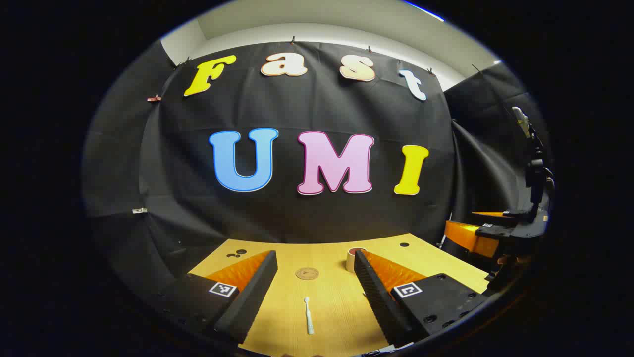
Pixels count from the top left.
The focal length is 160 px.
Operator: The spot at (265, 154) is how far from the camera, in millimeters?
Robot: 664 mm
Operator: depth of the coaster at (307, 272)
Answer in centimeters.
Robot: 51.8 cm
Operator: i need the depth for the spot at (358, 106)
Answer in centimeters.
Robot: 69.2 cm
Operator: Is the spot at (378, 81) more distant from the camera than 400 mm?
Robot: yes
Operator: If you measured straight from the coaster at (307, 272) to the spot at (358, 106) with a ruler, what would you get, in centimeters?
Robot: 87.5 cm
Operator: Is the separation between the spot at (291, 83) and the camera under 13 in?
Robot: no
